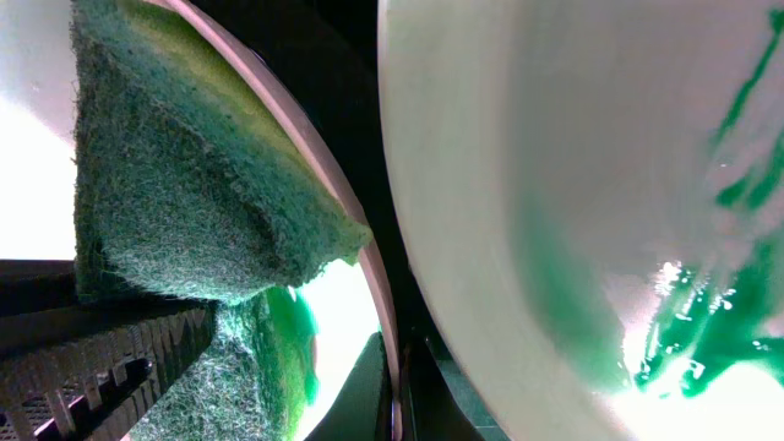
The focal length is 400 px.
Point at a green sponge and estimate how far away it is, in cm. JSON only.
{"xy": [213, 221], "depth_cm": 5.8}
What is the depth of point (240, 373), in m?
0.102
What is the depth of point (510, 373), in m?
0.072
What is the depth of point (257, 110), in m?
0.061
